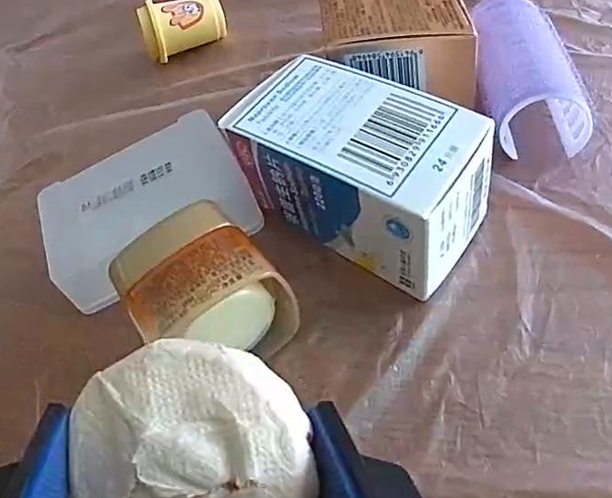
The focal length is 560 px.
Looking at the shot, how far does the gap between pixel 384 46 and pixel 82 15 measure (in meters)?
0.26

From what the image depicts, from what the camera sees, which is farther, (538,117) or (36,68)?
(36,68)

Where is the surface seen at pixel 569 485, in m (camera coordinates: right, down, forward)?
(0.081, 0.067, 0.142)

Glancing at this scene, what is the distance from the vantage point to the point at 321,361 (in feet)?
0.58

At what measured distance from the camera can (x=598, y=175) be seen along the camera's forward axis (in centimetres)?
20.2

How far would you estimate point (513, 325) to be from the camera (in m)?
0.17

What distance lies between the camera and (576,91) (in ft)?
0.61

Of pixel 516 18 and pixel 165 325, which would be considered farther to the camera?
pixel 516 18

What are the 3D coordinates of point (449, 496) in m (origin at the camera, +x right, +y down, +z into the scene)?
(0.044, 0.070, 0.147)

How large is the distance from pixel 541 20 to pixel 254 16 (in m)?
0.16

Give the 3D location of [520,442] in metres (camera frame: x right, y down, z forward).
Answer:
(0.067, 0.056, 0.152)

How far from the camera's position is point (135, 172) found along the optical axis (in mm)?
207

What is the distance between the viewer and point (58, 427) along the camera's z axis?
98mm

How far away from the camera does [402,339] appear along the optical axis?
17.8cm

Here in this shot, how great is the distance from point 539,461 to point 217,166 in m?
0.15

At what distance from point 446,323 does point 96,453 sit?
120 mm

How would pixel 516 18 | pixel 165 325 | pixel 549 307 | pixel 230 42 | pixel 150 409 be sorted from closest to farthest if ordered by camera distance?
pixel 150 409 → pixel 165 325 → pixel 549 307 → pixel 516 18 → pixel 230 42

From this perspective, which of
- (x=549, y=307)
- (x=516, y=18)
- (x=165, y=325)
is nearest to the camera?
(x=165, y=325)

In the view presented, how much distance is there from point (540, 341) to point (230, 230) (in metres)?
0.10

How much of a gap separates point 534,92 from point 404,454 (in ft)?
0.43

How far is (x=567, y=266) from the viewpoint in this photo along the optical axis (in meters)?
0.18

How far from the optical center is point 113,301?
8.01 inches

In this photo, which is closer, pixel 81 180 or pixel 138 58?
pixel 81 180
